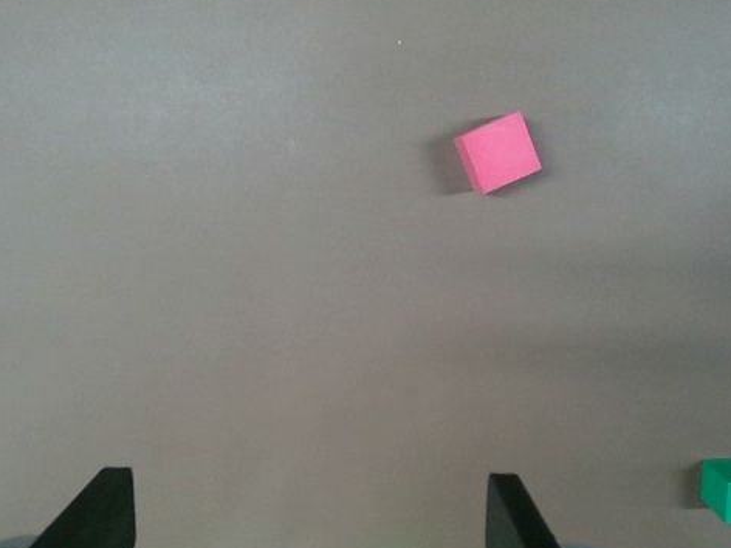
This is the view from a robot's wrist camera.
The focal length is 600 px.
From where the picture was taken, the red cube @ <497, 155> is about 57.4 cm away.
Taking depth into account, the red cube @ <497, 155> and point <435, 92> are 10.4 cm apart.
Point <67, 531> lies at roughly 11.6 cm from the camera.
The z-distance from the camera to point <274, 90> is 62.5 cm.
